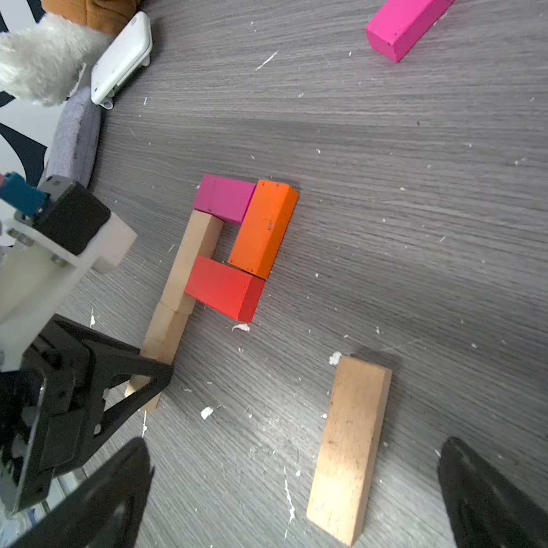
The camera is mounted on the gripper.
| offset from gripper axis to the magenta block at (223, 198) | left by 61 millimetres and up by 32 millimetres |
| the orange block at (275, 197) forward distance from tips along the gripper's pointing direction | 144 millimetres |
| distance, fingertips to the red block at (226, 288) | 134 millimetres |
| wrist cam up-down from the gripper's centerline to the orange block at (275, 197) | up by 40 millimetres |
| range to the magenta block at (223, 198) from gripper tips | 184 millimetres |
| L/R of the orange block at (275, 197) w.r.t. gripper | left |
